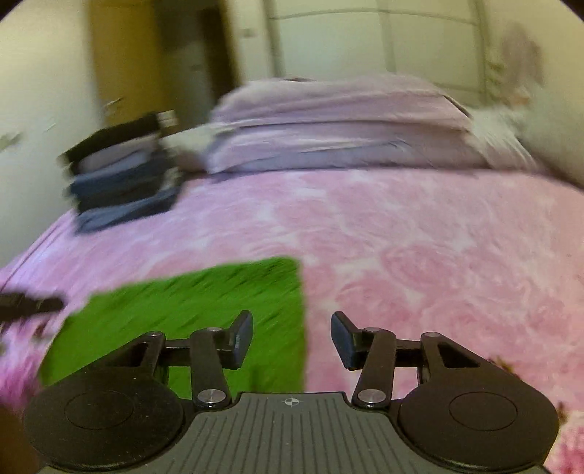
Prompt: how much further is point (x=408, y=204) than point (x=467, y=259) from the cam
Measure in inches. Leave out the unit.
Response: 6.5

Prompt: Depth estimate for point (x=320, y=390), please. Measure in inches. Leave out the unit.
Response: 8.3

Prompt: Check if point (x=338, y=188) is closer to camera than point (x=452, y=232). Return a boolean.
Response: false

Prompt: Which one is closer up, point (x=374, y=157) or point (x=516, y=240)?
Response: point (x=516, y=240)

